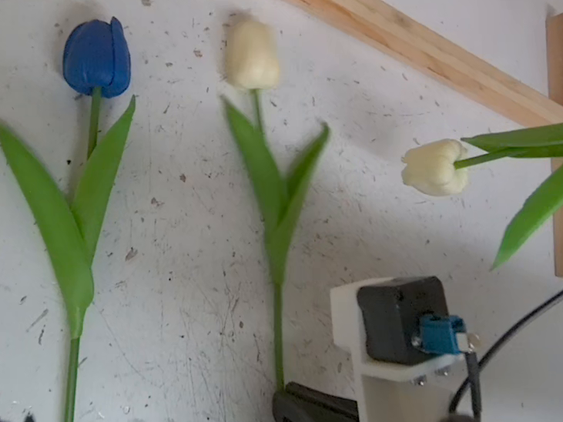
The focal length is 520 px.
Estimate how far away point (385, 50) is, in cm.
42.7
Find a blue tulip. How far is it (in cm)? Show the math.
Location: (97, 56)
Endpoints: (62, 63), (129, 55)
Span in pixels = sqrt((129 - 62)^2 + (63 - 55)^2) = 67 px
Physical span: about 3.7 cm
Distance = focal length * physical span / span in pixels = 520 * 3.7 / 67 = 28.7 cm
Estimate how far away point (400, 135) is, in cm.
43.2
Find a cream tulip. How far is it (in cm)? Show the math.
Location: (251, 62)
Endpoints: (252, 19), (252, 89)
Span in pixels = 89 - 19 = 70 px
Physical span: about 4.8 cm
Distance = focal length * physical span / span in pixels = 520 * 4.8 / 70 = 35.7 cm
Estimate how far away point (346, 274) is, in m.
0.375
